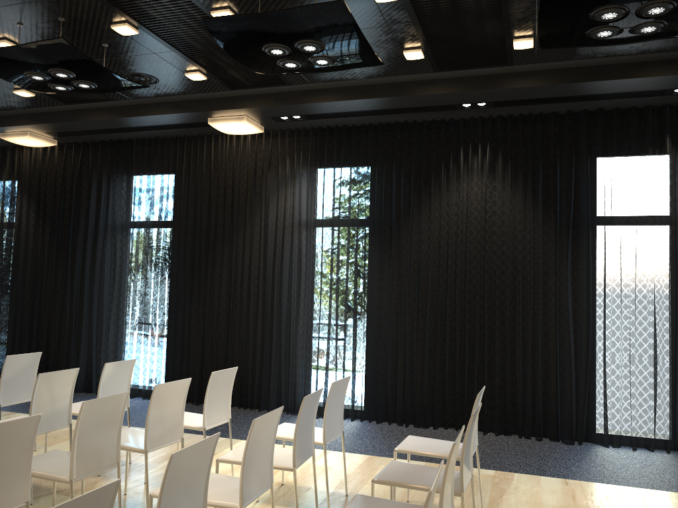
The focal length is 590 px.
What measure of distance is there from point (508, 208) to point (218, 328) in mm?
3731

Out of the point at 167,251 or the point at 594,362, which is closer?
the point at 594,362

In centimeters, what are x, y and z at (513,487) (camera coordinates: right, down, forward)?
(137, 183, 461)

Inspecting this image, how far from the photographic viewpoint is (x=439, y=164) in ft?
21.9

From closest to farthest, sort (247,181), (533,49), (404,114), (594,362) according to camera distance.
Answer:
1. (533,49)
2. (594,362)
3. (404,114)
4. (247,181)

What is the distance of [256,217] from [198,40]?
256cm

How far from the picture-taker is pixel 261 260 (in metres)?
7.21

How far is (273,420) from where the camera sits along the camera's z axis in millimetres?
3058

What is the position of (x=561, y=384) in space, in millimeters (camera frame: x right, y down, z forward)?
(2302, 1351, 6068)

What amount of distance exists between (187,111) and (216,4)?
2.47m

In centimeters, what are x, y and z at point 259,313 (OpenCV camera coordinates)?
(-97, 73, 716)

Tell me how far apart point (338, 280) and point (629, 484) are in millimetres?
3503

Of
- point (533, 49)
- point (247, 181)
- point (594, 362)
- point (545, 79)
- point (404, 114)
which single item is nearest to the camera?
point (533, 49)

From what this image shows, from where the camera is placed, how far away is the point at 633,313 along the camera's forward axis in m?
5.85

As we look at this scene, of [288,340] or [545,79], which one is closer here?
[545,79]

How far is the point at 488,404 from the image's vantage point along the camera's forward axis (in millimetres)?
6307

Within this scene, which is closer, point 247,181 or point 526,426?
point 526,426

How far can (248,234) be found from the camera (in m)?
7.33

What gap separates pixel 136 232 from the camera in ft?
25.7

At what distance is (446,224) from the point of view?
21.7 feet

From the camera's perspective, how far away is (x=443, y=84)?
591 centimetres

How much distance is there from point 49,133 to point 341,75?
4.45 m

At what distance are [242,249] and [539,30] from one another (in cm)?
456
